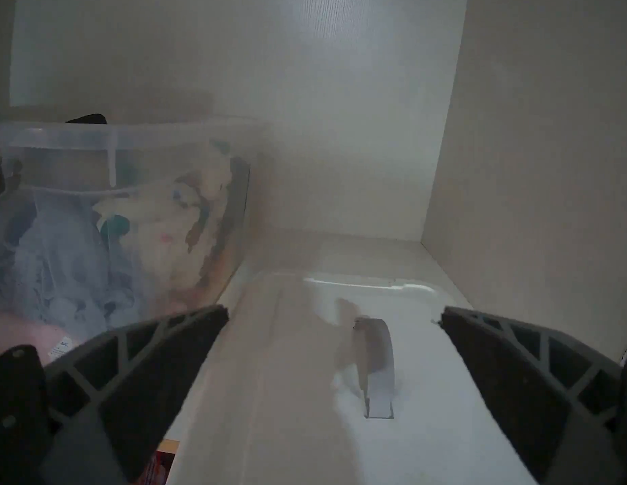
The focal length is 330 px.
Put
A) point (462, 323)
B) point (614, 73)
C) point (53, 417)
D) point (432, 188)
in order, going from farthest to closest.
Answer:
point (432, 188) → point (614, 73) → point (462, 323) → point (53, 417)

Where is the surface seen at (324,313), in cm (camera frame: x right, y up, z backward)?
(1.3, -9.1, -42.7)

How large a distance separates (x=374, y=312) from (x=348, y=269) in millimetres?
132

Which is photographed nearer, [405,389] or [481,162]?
[405,389]

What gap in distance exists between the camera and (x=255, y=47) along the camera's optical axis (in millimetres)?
599

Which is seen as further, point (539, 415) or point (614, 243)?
point (614, 243)

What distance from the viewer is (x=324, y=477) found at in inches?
8.81

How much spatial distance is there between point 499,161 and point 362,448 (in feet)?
1.371

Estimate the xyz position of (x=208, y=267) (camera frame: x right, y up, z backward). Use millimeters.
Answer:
(-117, -28, -371)

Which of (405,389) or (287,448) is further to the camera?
(405,389)

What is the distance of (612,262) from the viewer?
253mm

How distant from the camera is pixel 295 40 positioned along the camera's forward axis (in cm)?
59.3

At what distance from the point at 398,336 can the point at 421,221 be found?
399 millimetres

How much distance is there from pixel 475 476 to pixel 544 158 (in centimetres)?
34.5

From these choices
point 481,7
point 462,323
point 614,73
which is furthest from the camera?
point 481,7

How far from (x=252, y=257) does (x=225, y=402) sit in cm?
30.5

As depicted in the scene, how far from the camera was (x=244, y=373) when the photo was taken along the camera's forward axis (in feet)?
1.027

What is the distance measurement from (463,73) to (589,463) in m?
0.675

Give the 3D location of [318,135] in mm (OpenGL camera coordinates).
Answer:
(8, 219, -662)

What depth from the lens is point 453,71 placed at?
0.604 metres

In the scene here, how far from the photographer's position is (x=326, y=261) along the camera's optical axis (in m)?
0.584

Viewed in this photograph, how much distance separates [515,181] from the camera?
41.1 centimetres

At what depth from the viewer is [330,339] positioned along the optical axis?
0.375 metres
